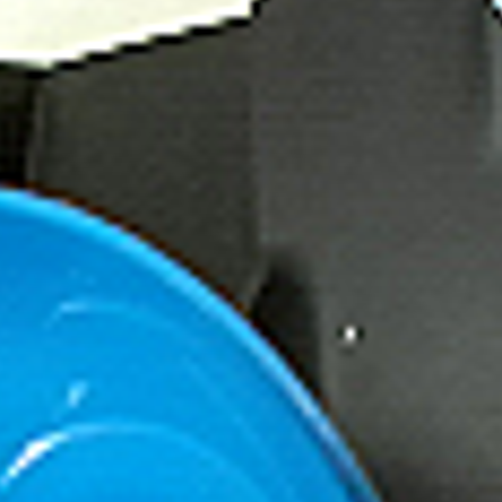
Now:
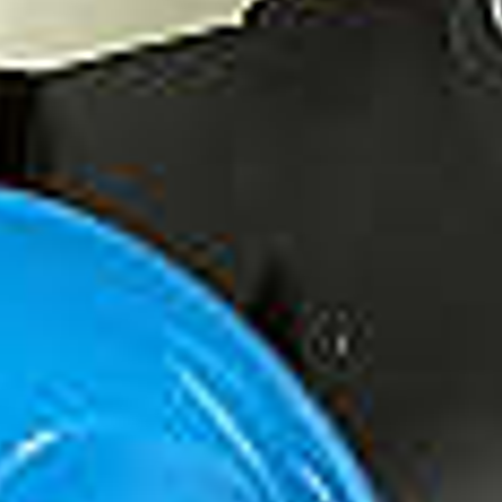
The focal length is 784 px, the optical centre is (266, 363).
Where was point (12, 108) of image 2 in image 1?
[16, 101]
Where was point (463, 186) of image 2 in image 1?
[469, 177]
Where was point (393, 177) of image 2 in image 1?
[400, 169]
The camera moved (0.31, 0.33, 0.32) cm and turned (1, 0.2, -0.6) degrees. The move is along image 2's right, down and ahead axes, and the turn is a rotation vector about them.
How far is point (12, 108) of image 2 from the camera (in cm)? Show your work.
In image 1: (16, 101)
Lens distortion: small
Without the rotation = (16, 101) rotated by (-1, -0.2, 0.6) degrees = (17, 113)
Parallax in x = 17 - 12 = 5 px, too small to triangulate
Estimated depth: about 56.7 cm
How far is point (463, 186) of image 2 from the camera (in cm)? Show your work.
In image 1: (469, 177)
Lens distortion: small
Without the rotation = (469, 177) rotated by (-1, -0.2, 0.6) degrees = (467, 194)
Parallax in y = 194 - 186 = 8 px, too small to triangulate
Estimated depth: about 42.5 cm
